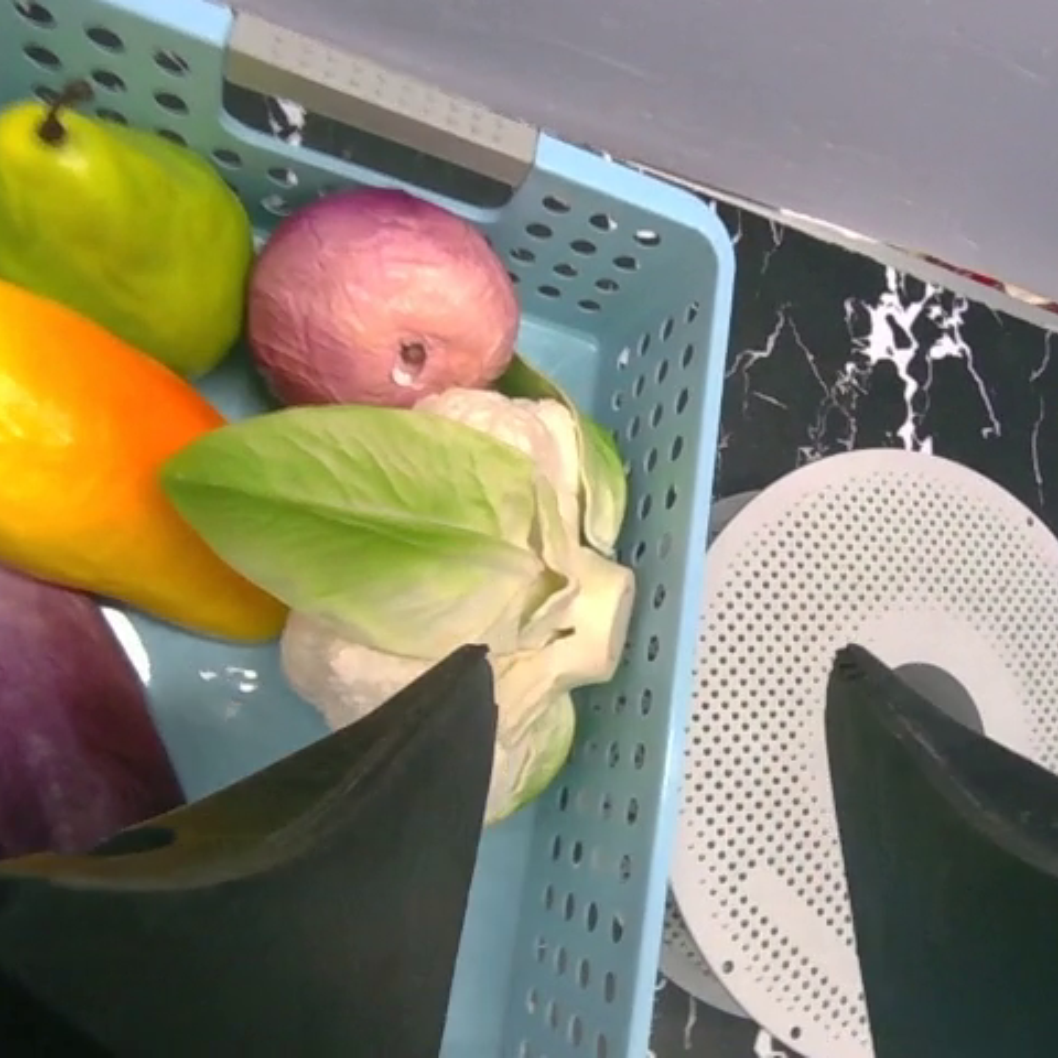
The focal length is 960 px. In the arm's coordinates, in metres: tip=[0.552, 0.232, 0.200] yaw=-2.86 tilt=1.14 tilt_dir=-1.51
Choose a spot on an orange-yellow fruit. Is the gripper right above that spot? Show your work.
Orange-yellow fruit: at (16, 417)
Going straight down, the gripper lands at: (479, 695)
Error right in the image ≈ -0.104 m
Error up in the image ≈ 0.055 m
Image right, in the arm's axes = (cos(yaw), sin(yaw)) = (cos(-2.86), sin(-2.86)) = (-0.961, -0.278)
Image up, in the arm's axes = (-sin(yaw), cos(yaw)) = (0.278, -0.961)
Move = error right * image right + error up * image up = -0.104 * (-0.961, -0.278) + 0.055 * (0.278, -0.961) = (0.115, -0.024) m
New position = tip + move = (0.552, 0.232) + (0.115, -0.024) = (0.667, 0.208) m
Distance to move = sqrt(0.115^2 + (-0.024)^2) = 0.117 m
Lined up (within 0.02 m)? 0.117 >= 0.02, so no
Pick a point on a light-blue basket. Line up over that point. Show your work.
Light-blue basket: at (611, 243)
Going straight down, the gripper lands at: (479, 695)
Error right in the image ≈ 0.039 m
Error up in the image ≈ 0.140 m
Image right, in the arm's axes = (cos(yaw), sin(yaw)) = (cos(-2.86), sin(-2.86)) = (-0.961, -0.278)
Image up, in the arm's axes = (-sin(yaw), cos(yaw)) = (0.278, -0.961)
Move = error right * image right + error up * image up = 0.039 * (-0.961, -0.278) + 0.140 * (0.278, -0.961) = (0.001, -0.145) m
New position = tip + move = (0.552, 0.232) + (0.001, -0.145) = (0.553, 0.087) m
Distance to move = sqrt(0.001^2 + (-0.145)^2) = 0.145 m
Already lined up (within 0.02 m)? 0.145 >= 0.02, so no
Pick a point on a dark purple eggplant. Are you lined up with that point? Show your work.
Dark purple eggplant: at (60, 754)
Going straight down, the gripper lands at: (479, 695)
Error right in the image ≈ -0.092 m
Error up in the image ≈ -0.014 m
Image right, in the arm's axes = (cos(yaw), sin(yaw)) = (cos(-2.86), sin(-2.86)) = (-0.961, -0.278)
Image up, in the arm's axes = (-sin(yaw), cos(yaw)) = (0.278, -0.961)
Move = error right * image right + error up * image up = -0.092 * (-0.961, -0.278) + (-0.014) * (0.278, -0.961) = (0.085, 0.039) m
New position = tip + move = (0.552, 0.232) + (0.085, 0.039) = (0.637, 0.271) m
Distance to move = sqrt(0.085^2 + 0.039^2) = 0.094 m
Lined up (within 0.02 m)? 0.094 >= 0.02, so no
